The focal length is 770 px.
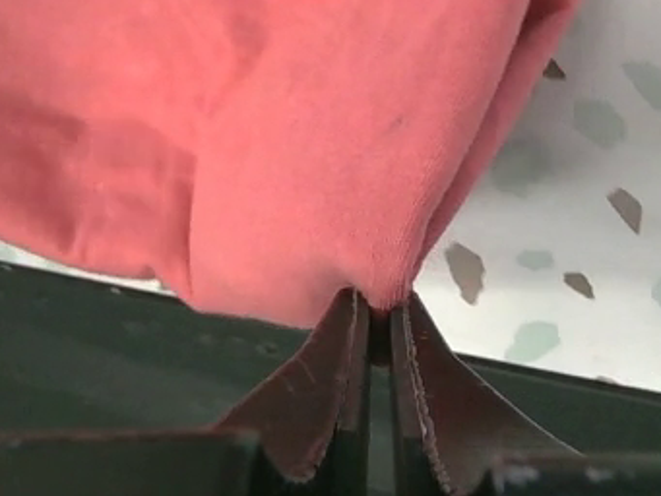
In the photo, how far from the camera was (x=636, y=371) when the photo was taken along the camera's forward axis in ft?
0.73

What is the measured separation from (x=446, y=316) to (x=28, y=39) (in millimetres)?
170

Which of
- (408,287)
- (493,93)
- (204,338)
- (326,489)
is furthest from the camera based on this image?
(204,338)

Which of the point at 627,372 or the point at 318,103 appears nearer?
the point at 318,103

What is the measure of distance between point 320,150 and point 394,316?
7.3cm

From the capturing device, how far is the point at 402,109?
0.17 meters

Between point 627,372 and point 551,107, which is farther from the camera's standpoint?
point 627,372

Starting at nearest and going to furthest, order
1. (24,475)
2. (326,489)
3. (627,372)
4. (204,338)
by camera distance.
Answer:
(24,475) → (326,489) → (627,372) → (204,338)

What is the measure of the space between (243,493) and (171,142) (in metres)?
0.22

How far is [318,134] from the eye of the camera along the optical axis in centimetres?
19.6

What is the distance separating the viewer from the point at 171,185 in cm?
24.8

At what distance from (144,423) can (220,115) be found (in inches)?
6.59

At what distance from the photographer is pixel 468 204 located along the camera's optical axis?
22.9cm

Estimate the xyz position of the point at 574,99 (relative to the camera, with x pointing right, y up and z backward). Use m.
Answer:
(0.066, 0.040, -0.200)

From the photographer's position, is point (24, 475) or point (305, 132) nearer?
point (24, 475)

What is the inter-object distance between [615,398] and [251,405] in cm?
17.0

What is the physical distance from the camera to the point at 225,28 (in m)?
0.23

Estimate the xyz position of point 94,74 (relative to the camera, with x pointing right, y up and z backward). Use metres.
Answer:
(-0.079, 0.058, -0.259)

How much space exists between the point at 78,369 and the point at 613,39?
0.27m

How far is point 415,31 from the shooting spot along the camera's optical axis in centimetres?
18.1

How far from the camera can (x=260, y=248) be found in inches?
7.86

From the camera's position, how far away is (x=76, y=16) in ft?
0.84

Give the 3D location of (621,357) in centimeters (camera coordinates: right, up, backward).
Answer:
(8.7, -3.3, -22.4)
